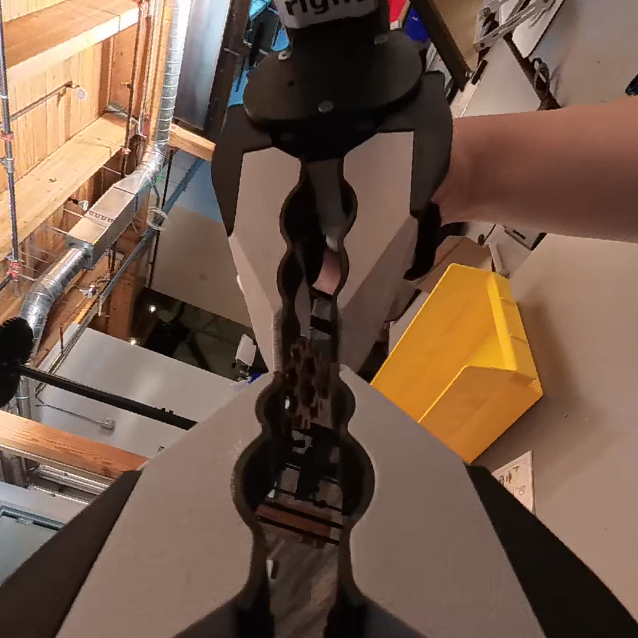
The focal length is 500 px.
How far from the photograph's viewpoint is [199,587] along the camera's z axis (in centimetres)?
6.5

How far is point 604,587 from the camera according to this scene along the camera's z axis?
0.217 feet

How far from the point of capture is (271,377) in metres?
0.124

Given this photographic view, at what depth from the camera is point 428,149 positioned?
0.638ft
